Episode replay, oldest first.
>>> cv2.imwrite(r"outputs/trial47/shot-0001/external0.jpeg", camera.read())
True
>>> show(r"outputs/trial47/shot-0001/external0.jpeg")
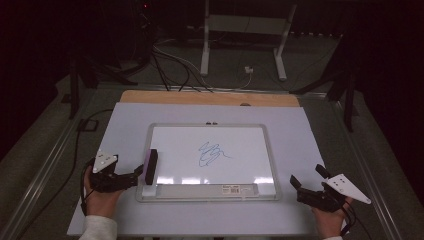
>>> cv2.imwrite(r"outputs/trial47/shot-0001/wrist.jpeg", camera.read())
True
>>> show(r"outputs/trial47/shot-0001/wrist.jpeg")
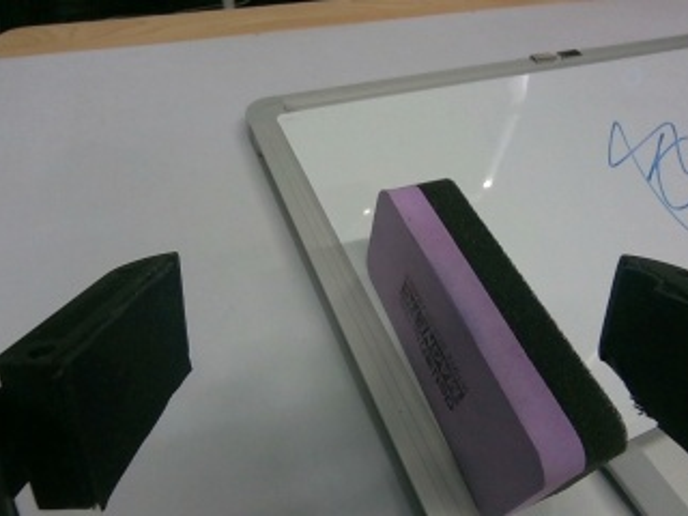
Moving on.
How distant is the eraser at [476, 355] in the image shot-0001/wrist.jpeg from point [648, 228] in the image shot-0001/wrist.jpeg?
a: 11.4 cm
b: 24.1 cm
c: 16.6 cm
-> c
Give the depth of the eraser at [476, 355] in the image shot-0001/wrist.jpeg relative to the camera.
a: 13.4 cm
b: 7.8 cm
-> a
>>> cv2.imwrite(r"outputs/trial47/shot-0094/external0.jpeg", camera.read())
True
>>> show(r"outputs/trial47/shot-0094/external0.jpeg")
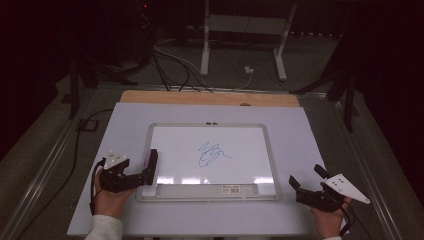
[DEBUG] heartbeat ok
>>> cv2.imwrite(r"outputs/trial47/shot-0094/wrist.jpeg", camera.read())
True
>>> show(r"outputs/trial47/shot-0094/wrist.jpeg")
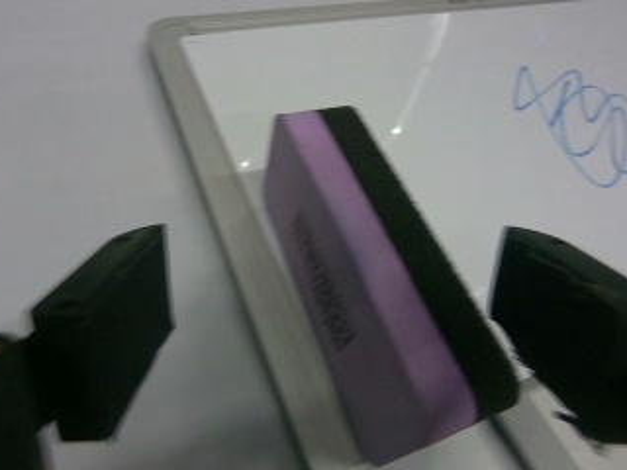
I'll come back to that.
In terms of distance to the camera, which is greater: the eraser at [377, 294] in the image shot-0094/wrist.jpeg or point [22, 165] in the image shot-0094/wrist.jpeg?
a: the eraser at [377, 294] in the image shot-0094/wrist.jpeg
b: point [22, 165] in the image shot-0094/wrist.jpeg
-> b
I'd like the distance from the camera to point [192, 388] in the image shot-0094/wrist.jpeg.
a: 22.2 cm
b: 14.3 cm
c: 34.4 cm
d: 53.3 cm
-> b
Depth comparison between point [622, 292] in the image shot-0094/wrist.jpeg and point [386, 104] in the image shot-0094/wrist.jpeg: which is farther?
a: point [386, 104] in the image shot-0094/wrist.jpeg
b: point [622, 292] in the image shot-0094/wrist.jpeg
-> a
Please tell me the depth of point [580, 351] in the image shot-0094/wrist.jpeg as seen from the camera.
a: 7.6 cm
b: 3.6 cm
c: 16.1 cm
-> a
